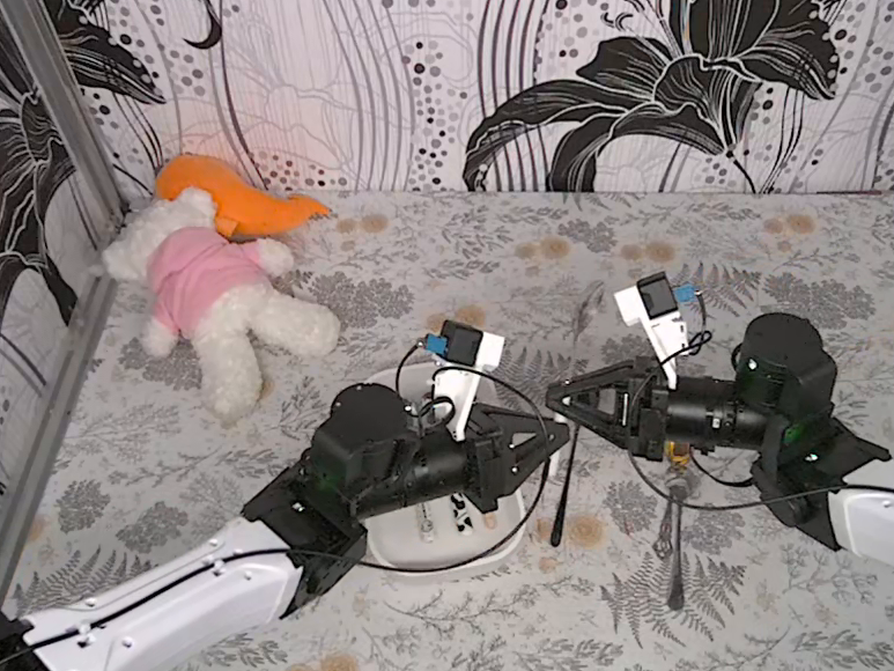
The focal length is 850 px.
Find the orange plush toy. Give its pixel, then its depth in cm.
(244, 212), 116.0 cm
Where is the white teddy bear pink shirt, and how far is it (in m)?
(213, 288), 1.030 m
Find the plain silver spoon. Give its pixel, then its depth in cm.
(679, 485), 94.9 cm
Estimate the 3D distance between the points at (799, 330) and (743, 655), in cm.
38.2
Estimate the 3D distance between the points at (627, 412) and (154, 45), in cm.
76.4
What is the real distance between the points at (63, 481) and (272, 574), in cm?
51.9
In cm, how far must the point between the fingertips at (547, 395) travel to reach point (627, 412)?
7.5
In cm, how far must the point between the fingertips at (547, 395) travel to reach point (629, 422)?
7.8
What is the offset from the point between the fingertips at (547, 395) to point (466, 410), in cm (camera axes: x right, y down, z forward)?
-7.1, 0.5, -5.7
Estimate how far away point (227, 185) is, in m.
1.159
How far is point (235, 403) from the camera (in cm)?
98.6
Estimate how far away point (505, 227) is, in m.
1.216
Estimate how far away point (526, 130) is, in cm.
119.3
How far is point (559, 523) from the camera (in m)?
0.927
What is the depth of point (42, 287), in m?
1.092
